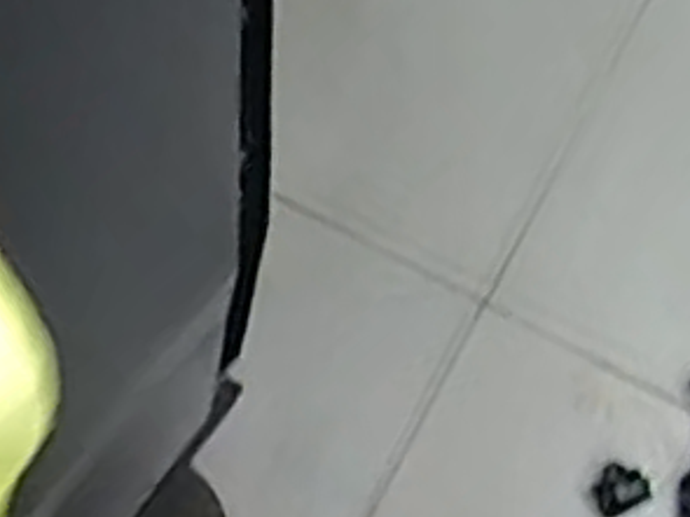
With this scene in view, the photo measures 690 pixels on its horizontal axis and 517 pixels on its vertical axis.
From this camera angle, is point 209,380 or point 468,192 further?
point 468,192

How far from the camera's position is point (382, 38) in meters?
1.545

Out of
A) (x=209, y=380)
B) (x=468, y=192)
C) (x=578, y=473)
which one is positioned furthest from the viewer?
(x=468, y=192)

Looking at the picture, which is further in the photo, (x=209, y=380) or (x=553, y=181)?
(x=553, y=181)

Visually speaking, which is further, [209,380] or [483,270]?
[483,270]

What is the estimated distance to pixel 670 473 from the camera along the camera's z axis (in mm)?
1319

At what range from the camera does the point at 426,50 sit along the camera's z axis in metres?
1.507

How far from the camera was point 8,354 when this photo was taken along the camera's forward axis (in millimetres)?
342

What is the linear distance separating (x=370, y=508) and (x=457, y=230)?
33.0 centimetres

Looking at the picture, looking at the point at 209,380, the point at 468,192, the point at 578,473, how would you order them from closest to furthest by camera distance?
the point at 209,380
the point at 578,473
the point at 468,192

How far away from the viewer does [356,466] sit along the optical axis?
134.7cm

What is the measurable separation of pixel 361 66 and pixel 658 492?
0.597m

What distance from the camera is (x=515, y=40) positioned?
1479 mm

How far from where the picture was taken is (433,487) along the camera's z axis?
1.346 m

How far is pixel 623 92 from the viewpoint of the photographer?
1.435 metres

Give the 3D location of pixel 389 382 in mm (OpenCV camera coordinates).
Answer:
(46, 126, 1359)

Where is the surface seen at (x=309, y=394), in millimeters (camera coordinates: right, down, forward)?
(-35, 137, 1353)

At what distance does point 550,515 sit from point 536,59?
499 millimetres

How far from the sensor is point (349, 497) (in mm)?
1343

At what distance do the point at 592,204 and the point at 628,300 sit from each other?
0.350 feet

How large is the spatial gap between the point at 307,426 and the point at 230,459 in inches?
3.28

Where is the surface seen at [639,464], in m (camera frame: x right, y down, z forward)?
(0.296, 0.206, 1.327)
